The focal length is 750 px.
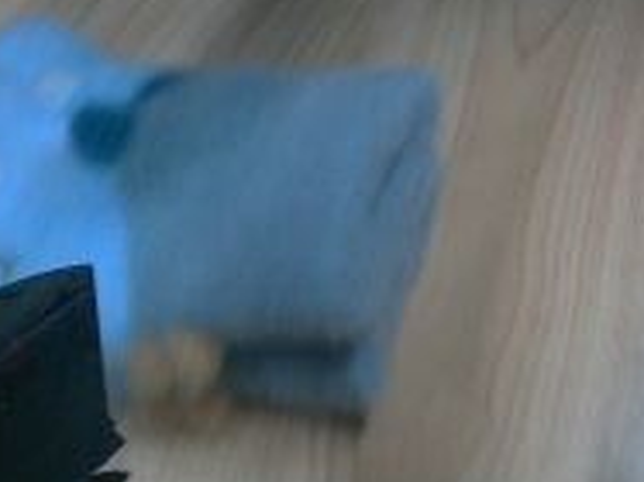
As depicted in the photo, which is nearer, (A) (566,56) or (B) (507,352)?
(B) (507,352)

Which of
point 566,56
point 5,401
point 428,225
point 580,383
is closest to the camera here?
point 5,401

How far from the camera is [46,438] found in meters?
0.082

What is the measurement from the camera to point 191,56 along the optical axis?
0.207 meters

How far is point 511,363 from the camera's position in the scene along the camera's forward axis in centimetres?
13.8

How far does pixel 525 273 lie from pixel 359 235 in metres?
0.039

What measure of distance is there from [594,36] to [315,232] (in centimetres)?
10.3

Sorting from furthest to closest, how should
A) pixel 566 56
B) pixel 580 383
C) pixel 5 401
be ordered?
pixel 566 56 > pixel 580 383 > pixel 5 401

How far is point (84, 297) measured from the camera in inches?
3.60

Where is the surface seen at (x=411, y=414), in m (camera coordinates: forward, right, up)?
(0.135, 0.016, -0.032)

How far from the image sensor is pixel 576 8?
0.194m

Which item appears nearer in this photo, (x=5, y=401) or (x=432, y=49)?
(x=5, y=401)

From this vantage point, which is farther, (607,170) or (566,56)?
(566,56)

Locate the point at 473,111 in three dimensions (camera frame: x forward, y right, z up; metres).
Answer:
(0.178, 0.036, 0.031)

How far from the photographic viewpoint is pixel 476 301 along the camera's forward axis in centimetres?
14.7

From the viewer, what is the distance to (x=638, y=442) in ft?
0.408

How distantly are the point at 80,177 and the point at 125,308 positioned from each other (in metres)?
0.035

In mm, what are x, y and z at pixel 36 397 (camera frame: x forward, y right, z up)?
(80, -30, -17)

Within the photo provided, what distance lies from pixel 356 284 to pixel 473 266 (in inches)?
1.37

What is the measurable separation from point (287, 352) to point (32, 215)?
64 mm

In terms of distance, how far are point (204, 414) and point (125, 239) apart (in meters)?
0.037

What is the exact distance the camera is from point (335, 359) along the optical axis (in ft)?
0.421

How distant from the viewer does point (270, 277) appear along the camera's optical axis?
0.129 m
